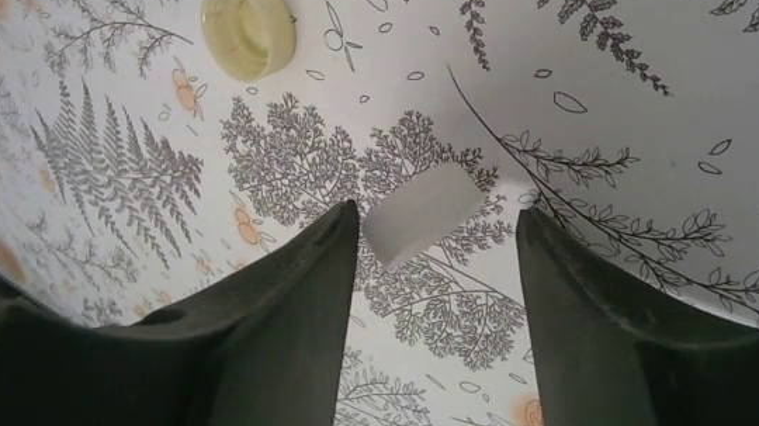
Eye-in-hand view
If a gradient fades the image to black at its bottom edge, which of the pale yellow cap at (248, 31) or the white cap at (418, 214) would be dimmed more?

the white cap

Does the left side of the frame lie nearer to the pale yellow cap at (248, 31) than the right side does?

yes

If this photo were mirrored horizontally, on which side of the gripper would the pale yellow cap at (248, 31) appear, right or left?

right

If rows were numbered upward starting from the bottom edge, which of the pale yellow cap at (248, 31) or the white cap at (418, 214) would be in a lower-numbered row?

the white cap

